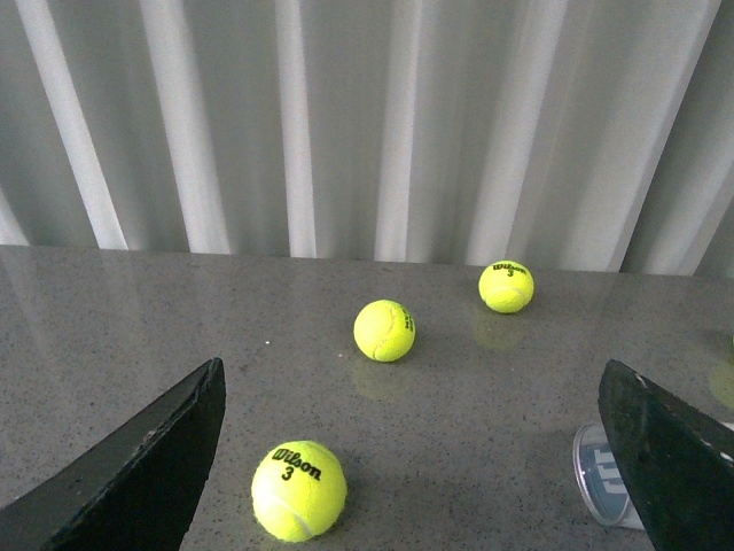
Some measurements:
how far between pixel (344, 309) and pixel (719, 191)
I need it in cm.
54.3 centimetres.
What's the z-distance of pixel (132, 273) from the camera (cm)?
64.0 centimetres.
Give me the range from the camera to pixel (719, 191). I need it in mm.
628 millimetres.
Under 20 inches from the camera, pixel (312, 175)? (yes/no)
No.
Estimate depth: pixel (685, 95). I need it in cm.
59.1 centimetres.
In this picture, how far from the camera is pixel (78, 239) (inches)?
28.8 inches.
